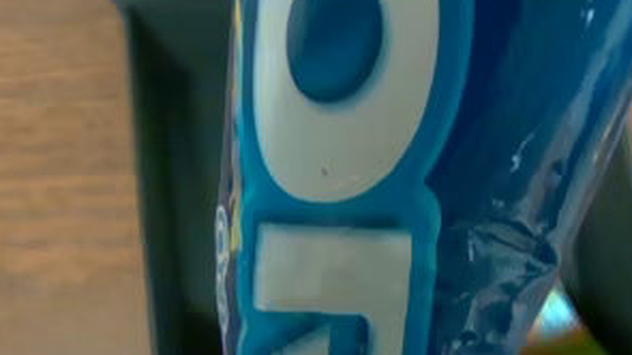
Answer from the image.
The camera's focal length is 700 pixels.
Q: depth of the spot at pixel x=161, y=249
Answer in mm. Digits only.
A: 306
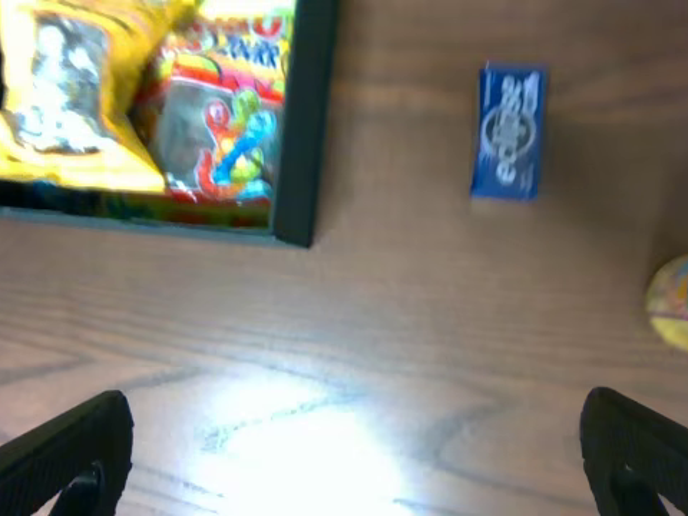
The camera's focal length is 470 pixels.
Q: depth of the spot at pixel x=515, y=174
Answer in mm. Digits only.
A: 268
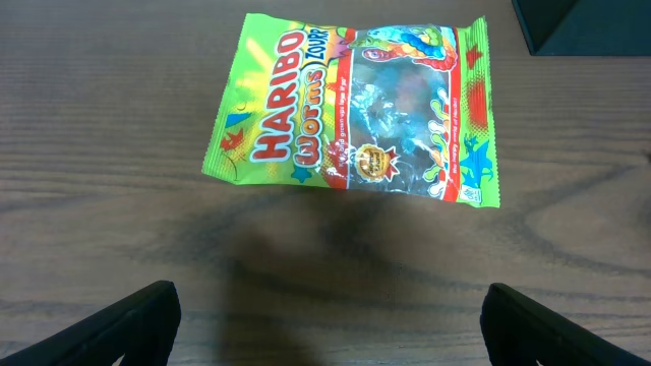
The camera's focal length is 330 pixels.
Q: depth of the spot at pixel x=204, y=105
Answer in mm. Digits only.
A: 235
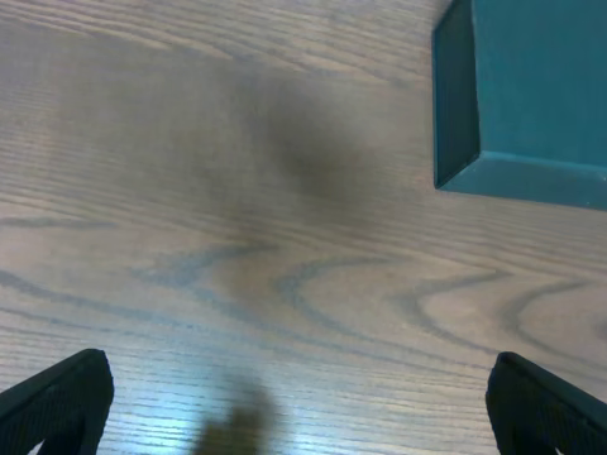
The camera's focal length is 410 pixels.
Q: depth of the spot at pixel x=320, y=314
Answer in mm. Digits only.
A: 350
